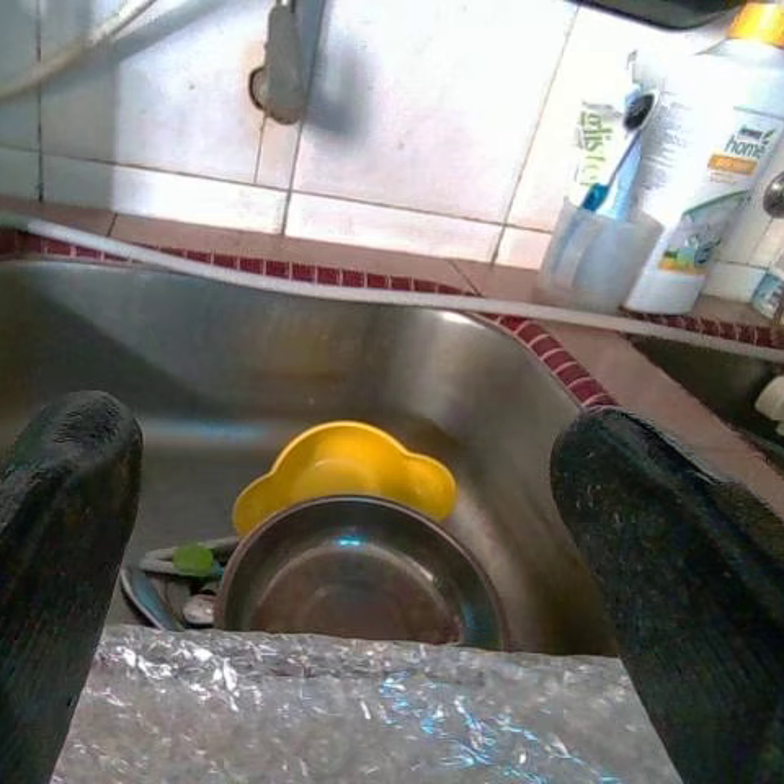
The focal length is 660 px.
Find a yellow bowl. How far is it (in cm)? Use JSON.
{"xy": [343, 471], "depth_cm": 44.8}
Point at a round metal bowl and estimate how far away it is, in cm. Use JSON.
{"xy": [360, 579], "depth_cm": 40.0}
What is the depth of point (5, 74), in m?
0.454
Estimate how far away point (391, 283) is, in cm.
49.6
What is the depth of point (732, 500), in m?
0.072
